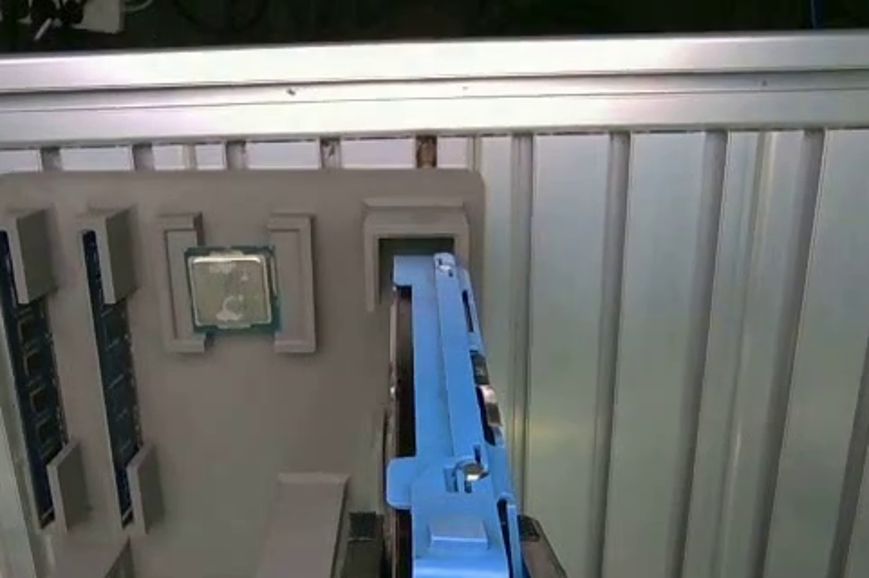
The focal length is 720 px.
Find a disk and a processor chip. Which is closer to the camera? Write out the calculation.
Disk: pixel (441, 405), depth ≈ 16.3 cm
Processor chip: pixel (228, 289), depth ≈ 29.5 cm
Comparison: 16.3 < 29.5
Closer: disk
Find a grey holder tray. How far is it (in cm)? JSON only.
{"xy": [280, 425], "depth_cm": 32.6}
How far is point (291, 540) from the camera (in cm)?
28.6
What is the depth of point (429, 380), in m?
0.173
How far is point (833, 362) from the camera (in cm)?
32.2
